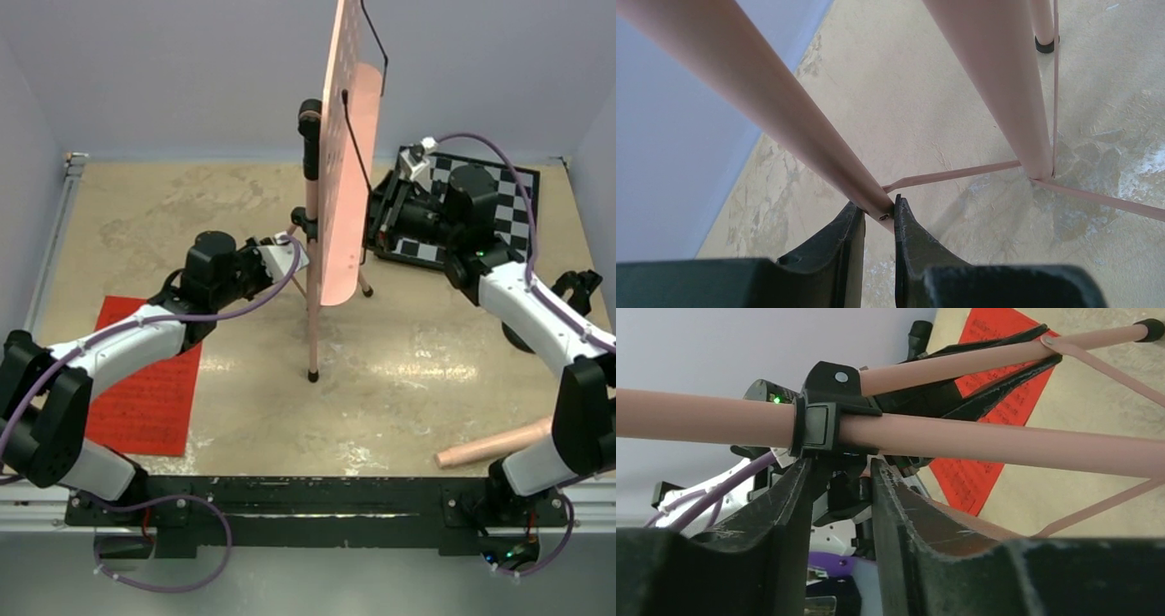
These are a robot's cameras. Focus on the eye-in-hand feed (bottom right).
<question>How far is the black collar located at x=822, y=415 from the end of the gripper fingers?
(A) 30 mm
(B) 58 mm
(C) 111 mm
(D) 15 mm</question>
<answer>(A) 30 mm</answer>
